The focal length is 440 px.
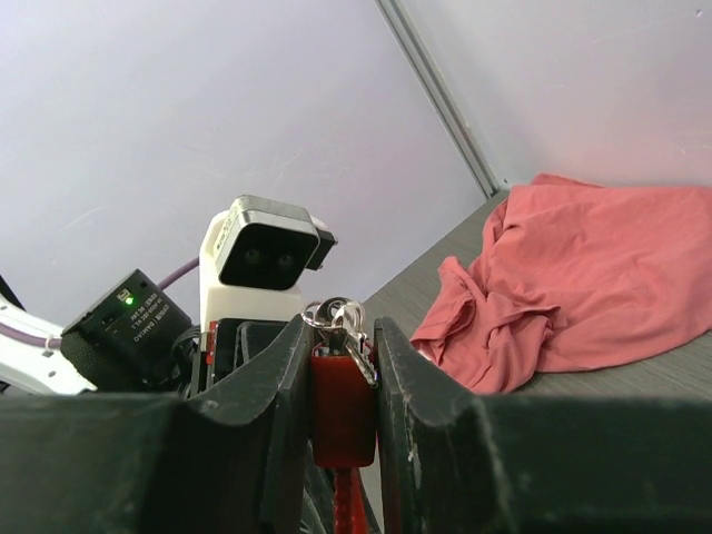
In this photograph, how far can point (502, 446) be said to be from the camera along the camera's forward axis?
0.036m

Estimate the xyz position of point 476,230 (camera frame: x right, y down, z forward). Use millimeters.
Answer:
(239, -78, 826)

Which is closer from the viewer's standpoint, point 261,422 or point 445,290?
point 261,422

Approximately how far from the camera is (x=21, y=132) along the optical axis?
27.14 inches

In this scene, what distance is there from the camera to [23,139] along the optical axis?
0.693m

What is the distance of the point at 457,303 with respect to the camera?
0.580m

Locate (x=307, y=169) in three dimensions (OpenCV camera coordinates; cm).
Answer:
(-8.1, -19.5, 83.3)

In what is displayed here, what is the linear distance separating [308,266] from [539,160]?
66.5 cm

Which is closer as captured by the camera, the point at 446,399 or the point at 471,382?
the point at 446,399

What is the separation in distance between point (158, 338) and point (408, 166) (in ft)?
2.372

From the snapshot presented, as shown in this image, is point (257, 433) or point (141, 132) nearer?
point (257, 433)

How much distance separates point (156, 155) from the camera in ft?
2.469

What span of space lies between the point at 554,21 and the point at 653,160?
0.722 ft

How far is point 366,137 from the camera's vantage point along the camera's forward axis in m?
0.849

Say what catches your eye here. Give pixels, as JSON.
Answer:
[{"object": "ring", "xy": [339, 320]}]

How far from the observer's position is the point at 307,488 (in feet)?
0.524

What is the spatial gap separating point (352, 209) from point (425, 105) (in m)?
0.253

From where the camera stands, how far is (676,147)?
522 millimetres
